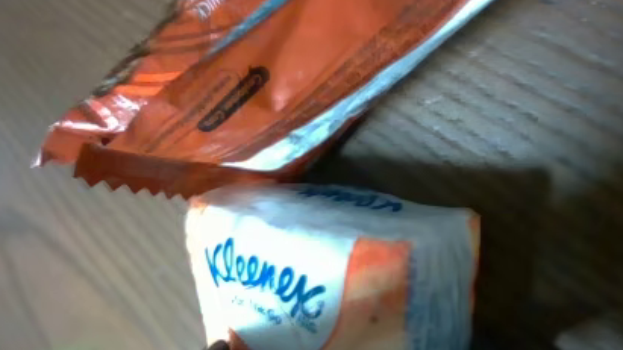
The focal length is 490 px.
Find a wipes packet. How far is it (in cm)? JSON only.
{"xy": [335, 265], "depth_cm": 7.4}
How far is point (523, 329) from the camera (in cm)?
9.0
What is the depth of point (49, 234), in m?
0.202
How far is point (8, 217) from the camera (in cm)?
22.3
